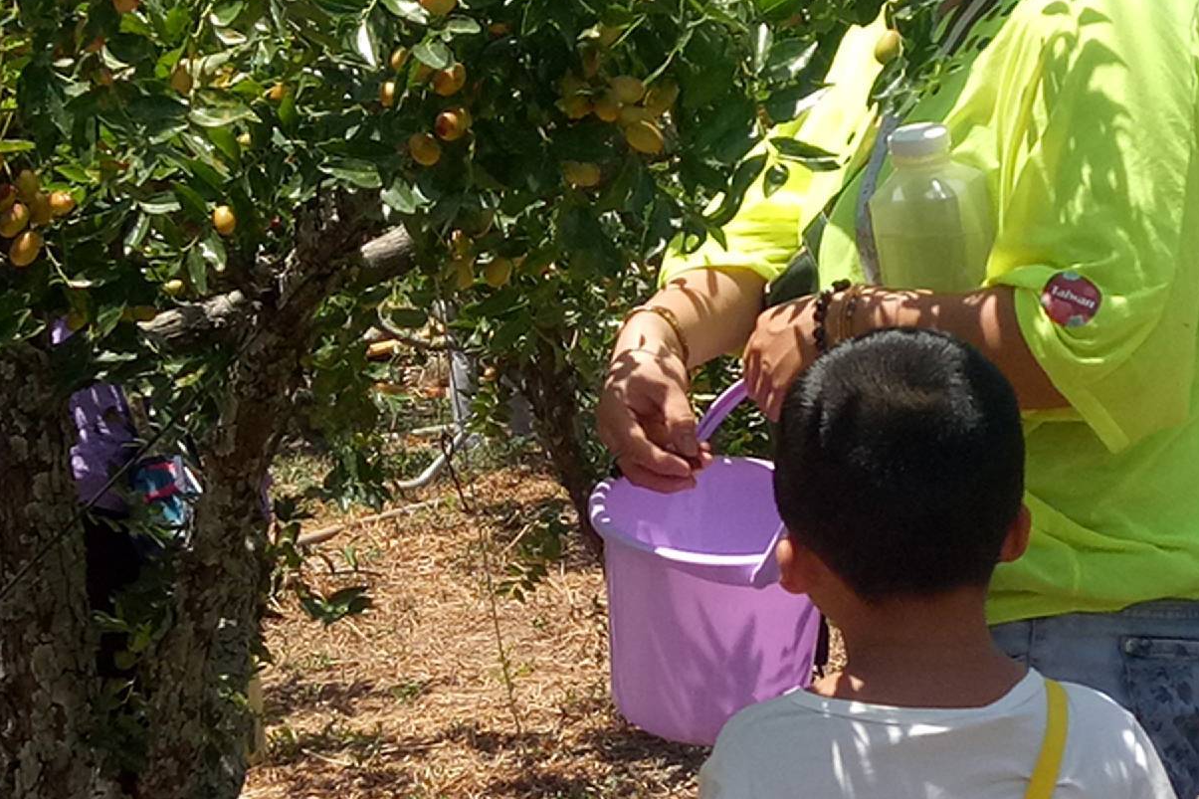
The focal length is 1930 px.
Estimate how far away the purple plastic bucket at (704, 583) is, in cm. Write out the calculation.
Opposite edges: (711, 459), (709, 745)
Real size ≈ 28.8 cm
Size in the image = √((711 - 709)² + (745 - 459)²) = 286 px
Distance from the camera = focal length × real size / size in the image = 1930 × 28.8 / 286 = 194.3 cm
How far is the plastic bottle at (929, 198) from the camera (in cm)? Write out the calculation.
Opposite edges: (929, 122), (929, 292)
Real size ≈ 14.3 cm
Size in the image = 292 - 122 = 170 px
Distance from the camera = focal length × real size / size in the image = 1930 × 14.3 / 170 = 162.3 cm
